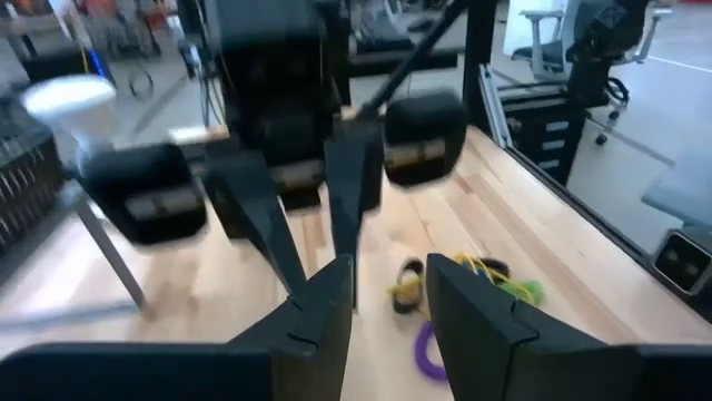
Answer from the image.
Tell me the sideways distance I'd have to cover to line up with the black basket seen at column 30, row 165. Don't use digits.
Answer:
Twenty-four centimetres left
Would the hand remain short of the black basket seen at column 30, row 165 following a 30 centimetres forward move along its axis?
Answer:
Nope
